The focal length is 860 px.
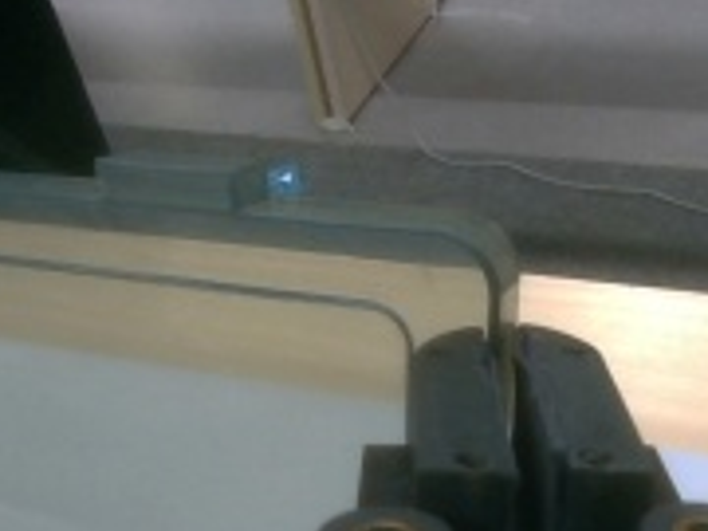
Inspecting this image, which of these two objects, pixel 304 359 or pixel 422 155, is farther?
pixel 422 155

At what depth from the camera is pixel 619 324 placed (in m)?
0.33

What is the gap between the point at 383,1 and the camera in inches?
74.74

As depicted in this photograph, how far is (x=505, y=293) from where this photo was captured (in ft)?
0.36

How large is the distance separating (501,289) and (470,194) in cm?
146.4

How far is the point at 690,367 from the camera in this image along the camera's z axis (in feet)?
0.99

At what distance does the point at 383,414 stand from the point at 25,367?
0.264ft

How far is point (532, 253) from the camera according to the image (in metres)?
1.40

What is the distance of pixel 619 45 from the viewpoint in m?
1.91

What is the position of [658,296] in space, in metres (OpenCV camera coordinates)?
(0.123, 0.013, 0.335)

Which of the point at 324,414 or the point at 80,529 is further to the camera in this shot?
the point at 80,529

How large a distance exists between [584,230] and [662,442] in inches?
46.55

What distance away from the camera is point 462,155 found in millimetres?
1660

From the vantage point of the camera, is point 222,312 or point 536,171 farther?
point 536,171

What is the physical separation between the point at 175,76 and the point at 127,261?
2.06 meters

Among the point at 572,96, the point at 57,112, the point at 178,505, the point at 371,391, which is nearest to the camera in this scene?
the point at 371,391

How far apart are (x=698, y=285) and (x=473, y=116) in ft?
2.15

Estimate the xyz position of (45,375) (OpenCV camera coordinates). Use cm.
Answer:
(-6.4, 2.4, 18.4)

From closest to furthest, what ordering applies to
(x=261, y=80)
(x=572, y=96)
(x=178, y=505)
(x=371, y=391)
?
1. (x=371, y=391)
2. (x=178, y=505)
3. (x=572, y=96)
4. (x=261, y=80)

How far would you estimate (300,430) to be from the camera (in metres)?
0.17

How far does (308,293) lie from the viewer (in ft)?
0.46

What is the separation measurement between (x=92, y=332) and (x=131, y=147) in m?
1.79

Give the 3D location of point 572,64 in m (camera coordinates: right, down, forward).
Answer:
(0.478, -0.433, 1.870)
